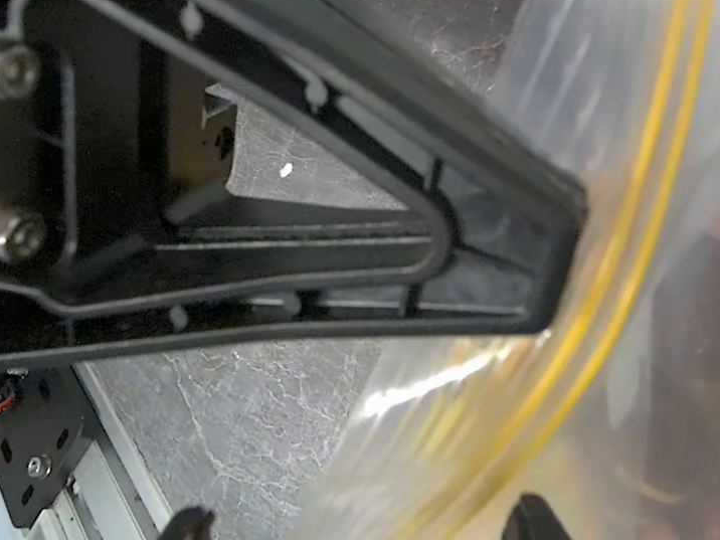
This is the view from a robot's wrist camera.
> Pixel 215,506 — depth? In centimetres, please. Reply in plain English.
Its depth is about 32.1 cm.
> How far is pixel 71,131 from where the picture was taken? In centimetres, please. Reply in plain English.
The depth is 9.3 cm.
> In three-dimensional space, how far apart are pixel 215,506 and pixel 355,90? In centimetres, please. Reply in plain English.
About 27.6 cm apart.
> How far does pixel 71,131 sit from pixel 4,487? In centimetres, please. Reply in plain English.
Roughly 36.6 cm in a straight line.
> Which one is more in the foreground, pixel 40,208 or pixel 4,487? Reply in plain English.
The nearer one is pixel 40,208.
